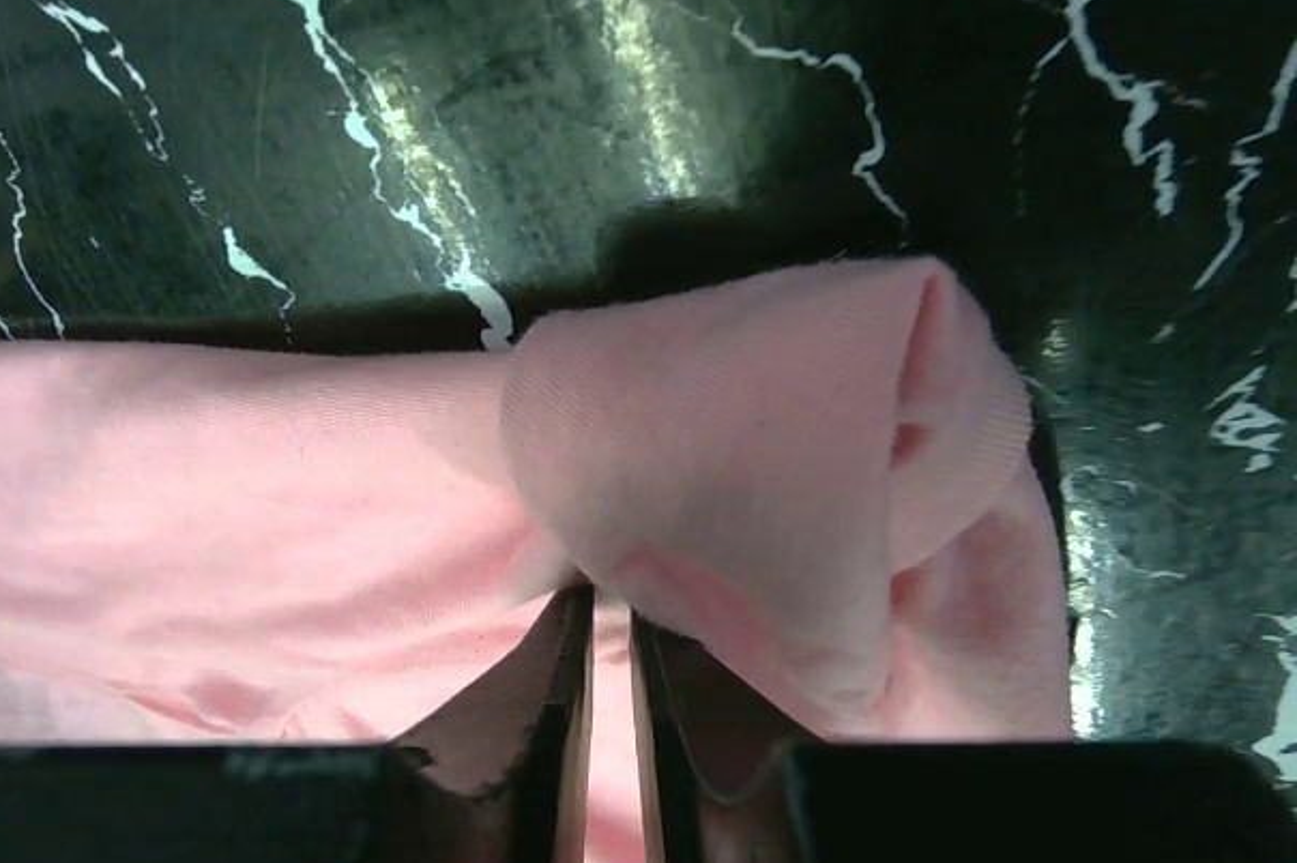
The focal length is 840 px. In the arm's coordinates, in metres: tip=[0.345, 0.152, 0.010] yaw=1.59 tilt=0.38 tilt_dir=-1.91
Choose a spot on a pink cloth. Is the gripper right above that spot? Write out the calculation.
Pink cloth: at (187, 544)
Where the gripper would land: (608, 599)
Offset right in the picture: about -0.082 m
Offset up in the picture: about -0.001 m
Picture right, in the arm's axes = (cos(yaw), sin(yaw)) = (cos(1.59), sin(1.59)) = (-0.019, 1.000)
Picture up, in the arm's axes = (-sin(yaw), cos(yaw)) = (-1.000, -0.019)
Move = offset right * picture right + offset up * picture up = -0.082 * (-0.019, 1.000) + (-0.001) * (-1.000, -0.019) = (0.003, -0.082) m
Goal = tip + move = (0.345, 0.152) + (0.003, -0.082) = (0.348, 0.070) m
Distance to move = sqrt(0.003^2 + (-0.082)^2) = 0.082 m
Lined up (within 0.02 m)? 0.082 >= 0.02, so no
